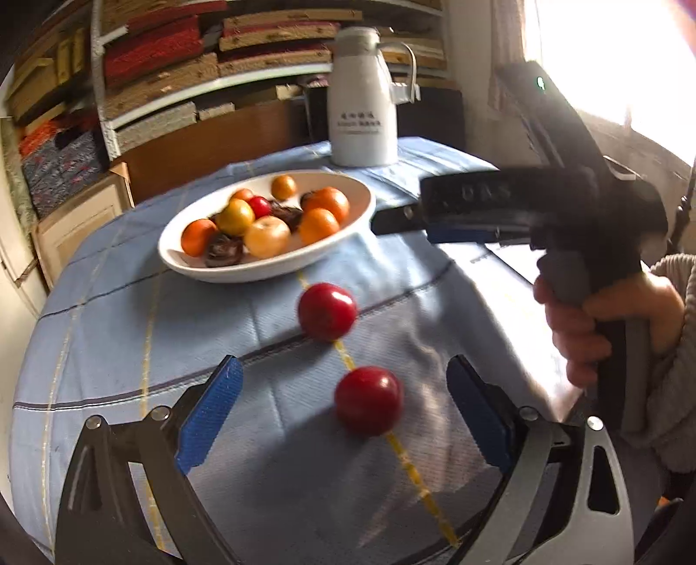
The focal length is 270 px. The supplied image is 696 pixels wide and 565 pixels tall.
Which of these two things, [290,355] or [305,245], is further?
[305,245]

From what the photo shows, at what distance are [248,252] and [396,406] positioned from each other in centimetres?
18.7

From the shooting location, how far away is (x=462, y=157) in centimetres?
49.4

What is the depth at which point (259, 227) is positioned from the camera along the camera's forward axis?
9.24 inches

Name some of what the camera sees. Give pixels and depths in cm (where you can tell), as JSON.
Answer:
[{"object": "white jug", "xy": [363, 109], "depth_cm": 41.2}, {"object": "white plate", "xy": [187, 265]}]

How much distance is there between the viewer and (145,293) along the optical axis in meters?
0.242

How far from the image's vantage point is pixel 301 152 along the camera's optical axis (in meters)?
0.612

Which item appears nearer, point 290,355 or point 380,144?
point 290,355

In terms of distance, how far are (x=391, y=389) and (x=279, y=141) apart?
1.240 meters

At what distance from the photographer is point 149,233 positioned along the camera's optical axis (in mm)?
361

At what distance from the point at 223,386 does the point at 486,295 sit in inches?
8.04

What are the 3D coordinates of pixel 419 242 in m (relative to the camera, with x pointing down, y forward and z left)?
(-0.047, 0.273, -0.080)

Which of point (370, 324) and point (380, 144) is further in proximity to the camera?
point (380, 144)

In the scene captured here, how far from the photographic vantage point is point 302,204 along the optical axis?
0.311m

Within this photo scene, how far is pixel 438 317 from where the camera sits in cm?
19.5

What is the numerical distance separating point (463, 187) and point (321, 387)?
13.7 cm

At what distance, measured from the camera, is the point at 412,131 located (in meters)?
1.250

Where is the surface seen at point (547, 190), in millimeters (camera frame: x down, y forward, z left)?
(-37, 77, -79)
